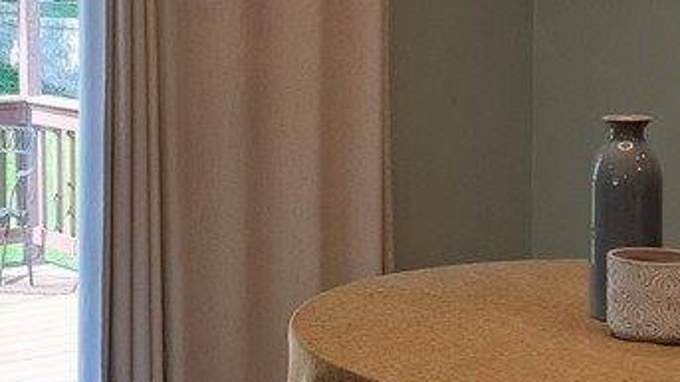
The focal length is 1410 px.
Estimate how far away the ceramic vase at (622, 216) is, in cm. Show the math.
Endpoints: (606, 115), (606, 317)
Physical span ≈ 36.2 cm
Span in the image = 317 - 115 = 202 px
Distance from the camera = focal length × physical span / span in the image = 1410 × 36.2 / 202 = 252.7 cm
